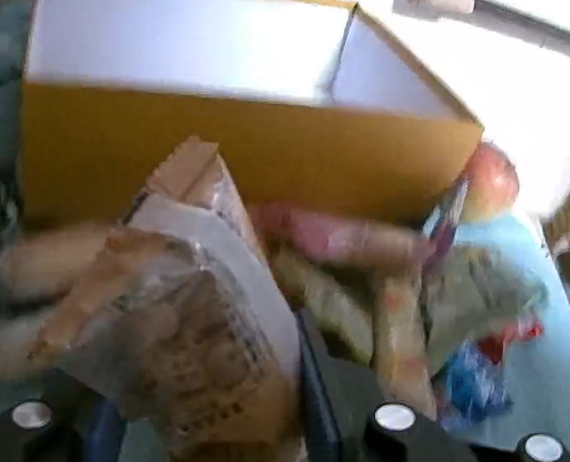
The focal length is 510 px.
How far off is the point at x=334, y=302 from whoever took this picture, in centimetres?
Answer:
The point at x=334, y=302 sits about 29.3 cm away.
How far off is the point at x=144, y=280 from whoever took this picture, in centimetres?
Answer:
The point at x=144, y=280 sits about 7.3 cm away.
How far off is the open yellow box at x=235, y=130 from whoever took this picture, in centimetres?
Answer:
The open yellow box at x=235, y=130 sits about 29.3 cm away.
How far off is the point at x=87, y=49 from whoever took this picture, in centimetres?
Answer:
The point at x=87, y=49 sits about 44.2 cm away.
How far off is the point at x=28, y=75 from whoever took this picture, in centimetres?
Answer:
The point at x=28, y=75 sits about 22.9 cm away.
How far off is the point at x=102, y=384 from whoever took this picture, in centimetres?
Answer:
The point at x=102, y=384 sits about 7.7 cm away.
